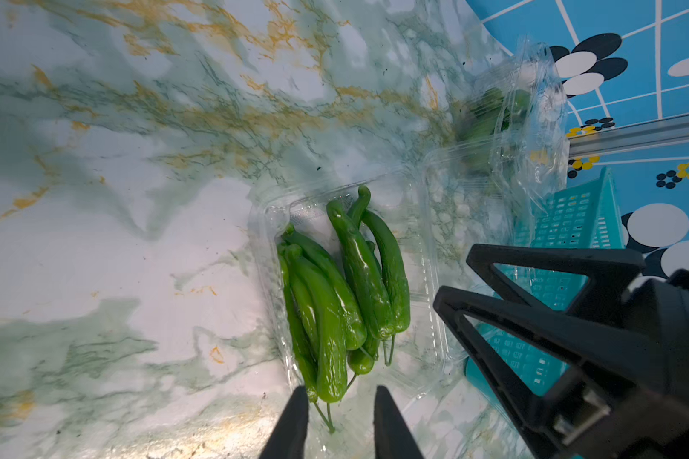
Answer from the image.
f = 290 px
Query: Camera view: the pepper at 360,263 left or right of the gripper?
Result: right
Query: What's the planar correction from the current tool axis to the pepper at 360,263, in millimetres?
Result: right by 19 millimetres and down by 22 millimetres
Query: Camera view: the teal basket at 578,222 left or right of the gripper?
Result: right
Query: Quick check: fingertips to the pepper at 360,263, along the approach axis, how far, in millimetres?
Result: 120 millimetres
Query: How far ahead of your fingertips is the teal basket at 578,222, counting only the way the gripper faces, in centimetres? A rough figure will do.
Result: 27 centimetres
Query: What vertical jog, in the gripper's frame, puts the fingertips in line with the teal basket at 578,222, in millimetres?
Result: down by 56 millimetres
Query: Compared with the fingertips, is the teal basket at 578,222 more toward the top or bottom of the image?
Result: top
